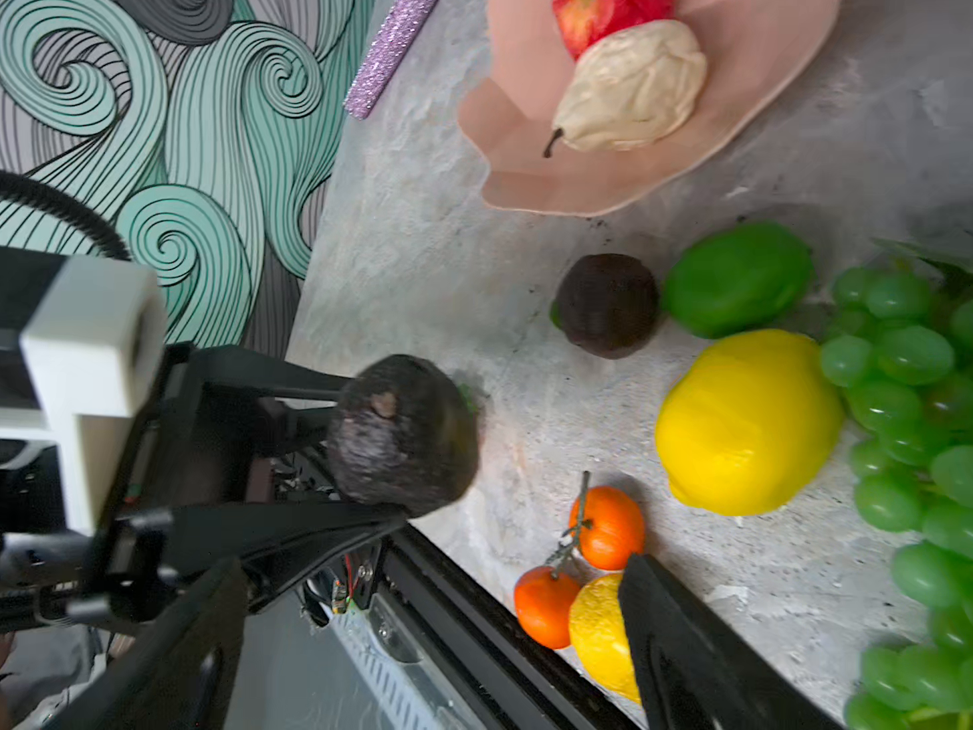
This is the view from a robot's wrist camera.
If a grasp were aimed at the exact centre of this view, on which side of the lemon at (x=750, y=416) would the gripper close, left or right?
Left
If the dark avocado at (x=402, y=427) were mistakenly moved to exactly where the lemon is, would it shift to the right or left?
Right
